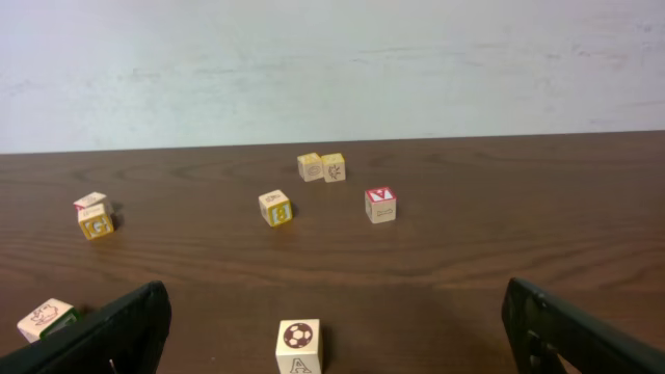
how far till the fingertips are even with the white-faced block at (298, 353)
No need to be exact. 4 inches
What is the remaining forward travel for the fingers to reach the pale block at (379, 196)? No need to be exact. 11 inches
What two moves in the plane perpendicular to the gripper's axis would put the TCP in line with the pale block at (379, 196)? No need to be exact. right: 2 inches, down: 4 inches
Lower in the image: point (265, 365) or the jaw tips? point (265, 365)
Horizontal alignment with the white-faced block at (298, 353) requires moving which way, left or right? left
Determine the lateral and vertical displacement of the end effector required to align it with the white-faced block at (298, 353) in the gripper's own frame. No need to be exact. left: 1 inch; down: 5 inches
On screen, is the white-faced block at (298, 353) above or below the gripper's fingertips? below
